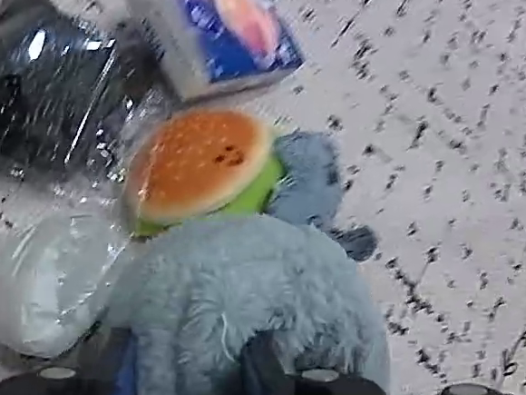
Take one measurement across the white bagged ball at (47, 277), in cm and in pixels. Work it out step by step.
Physical size ≈ 4.6 cm
Opposite edges: (0, 346), (93, 211)
Size in the image = √((93 − 0)² + (346 − 211)²) = 164 px
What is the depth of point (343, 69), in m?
0.324
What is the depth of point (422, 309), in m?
0.291
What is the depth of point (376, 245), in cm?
27.0
